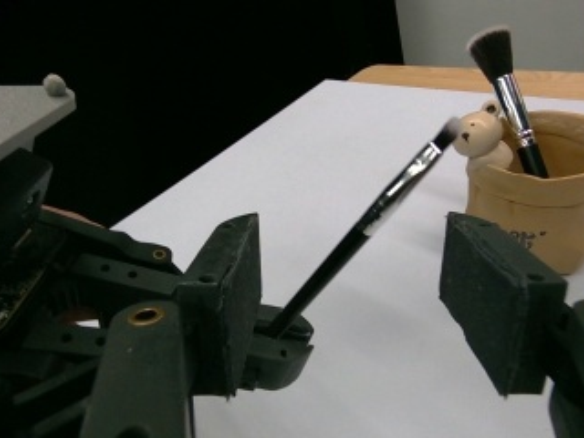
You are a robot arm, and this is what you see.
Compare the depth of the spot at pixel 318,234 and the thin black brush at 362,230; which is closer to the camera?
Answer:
The thin black brush at 362,230
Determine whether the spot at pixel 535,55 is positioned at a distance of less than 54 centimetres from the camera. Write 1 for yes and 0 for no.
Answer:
0
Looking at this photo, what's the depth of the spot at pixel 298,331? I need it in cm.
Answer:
14.8 centimetres
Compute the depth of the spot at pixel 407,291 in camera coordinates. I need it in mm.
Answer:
268 millimetres
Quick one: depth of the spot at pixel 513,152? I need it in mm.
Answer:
242 millimetres
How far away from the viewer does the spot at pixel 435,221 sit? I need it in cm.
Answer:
30.7 centimetres
